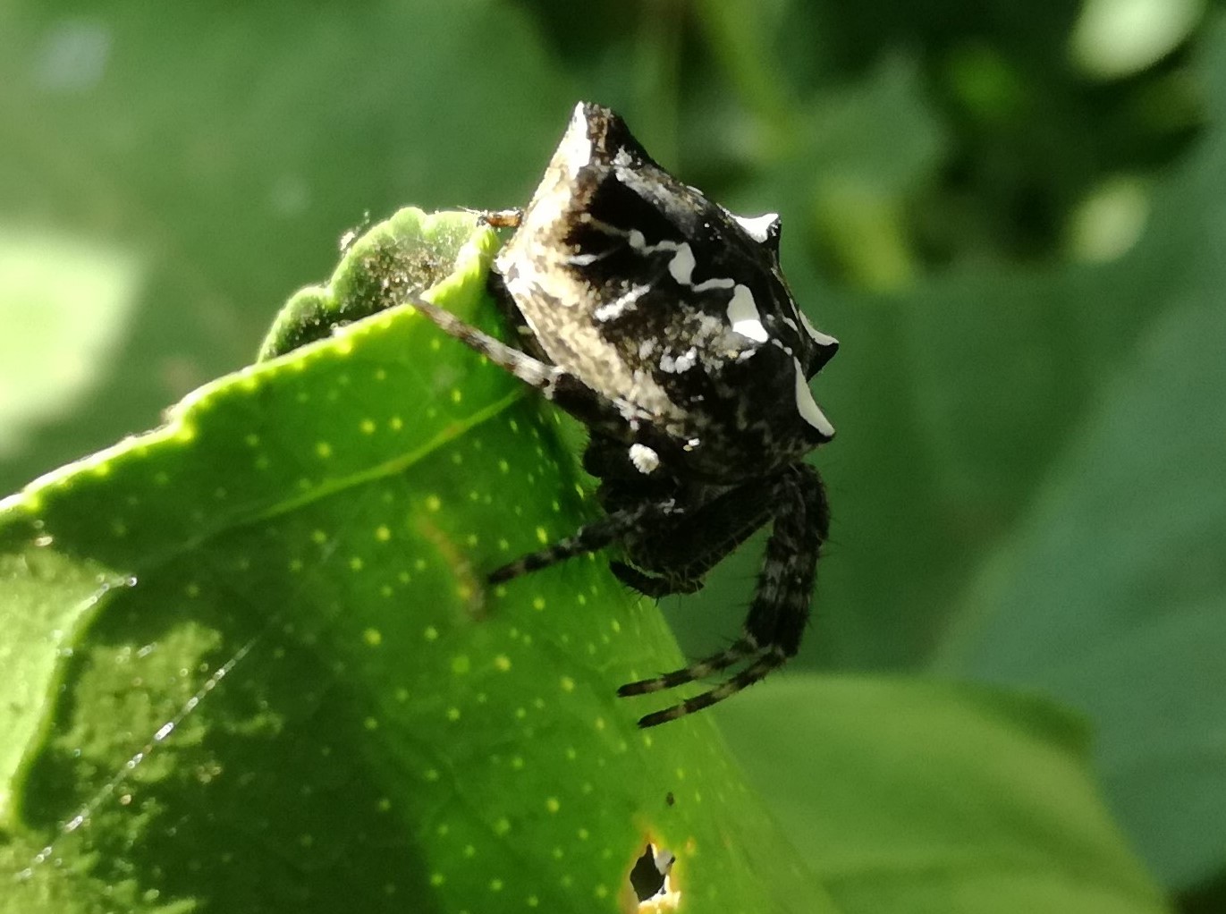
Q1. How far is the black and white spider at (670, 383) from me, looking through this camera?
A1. 1.7 in

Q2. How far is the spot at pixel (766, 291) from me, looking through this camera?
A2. 1.8 in

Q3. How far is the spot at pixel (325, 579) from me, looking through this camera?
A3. 1.3 in

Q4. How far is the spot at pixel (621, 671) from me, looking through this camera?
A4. 1.4 in

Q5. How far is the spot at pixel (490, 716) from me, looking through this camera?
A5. 1.3 in

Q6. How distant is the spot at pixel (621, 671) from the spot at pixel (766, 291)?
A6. 0.5 in

